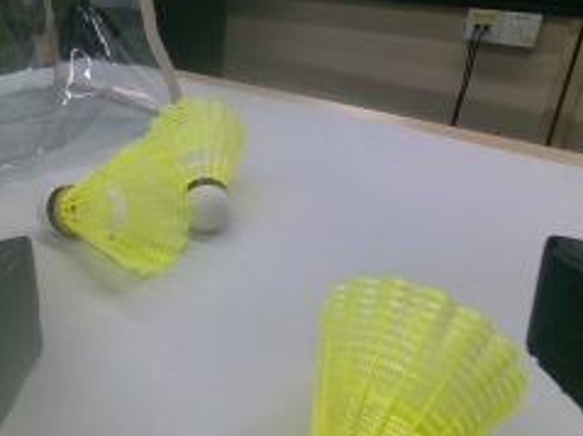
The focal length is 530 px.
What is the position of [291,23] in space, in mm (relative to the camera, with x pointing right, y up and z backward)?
(-4, 590, -1612)

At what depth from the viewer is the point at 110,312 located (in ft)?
0.75

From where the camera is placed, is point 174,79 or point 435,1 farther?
point 435,1

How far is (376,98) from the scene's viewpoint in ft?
5.08

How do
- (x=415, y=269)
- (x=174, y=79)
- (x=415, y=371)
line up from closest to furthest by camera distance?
(x=415, y=371)
(x=415, y=269)
(x=174, y=79)

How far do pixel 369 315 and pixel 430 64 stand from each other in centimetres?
138.1

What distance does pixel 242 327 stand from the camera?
0.742ft

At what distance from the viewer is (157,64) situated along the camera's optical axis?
423 mm

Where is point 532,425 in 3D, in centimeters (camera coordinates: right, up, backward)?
(8.3, -7.2, -19.3)

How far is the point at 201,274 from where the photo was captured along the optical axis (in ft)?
0.85

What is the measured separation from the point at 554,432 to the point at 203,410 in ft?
0.40

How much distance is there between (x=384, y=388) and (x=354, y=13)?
1483mm

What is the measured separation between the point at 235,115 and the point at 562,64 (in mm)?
1173

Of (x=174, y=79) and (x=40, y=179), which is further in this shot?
(x=174, y=79)

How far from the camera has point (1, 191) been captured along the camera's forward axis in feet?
1.06

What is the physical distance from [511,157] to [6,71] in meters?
0.37

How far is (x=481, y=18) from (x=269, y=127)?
1063 millimetres

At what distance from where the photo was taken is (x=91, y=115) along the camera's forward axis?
1.333 ft

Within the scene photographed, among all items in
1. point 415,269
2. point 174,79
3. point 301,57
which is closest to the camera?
point 415,269

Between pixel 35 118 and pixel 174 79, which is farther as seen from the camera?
pixel 174 79

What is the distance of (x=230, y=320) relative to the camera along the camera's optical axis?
23.0 centimetres

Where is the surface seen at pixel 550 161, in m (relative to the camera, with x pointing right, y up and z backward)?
(0.191, 0.042, -0.416)

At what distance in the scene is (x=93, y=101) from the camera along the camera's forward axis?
0.40 meters
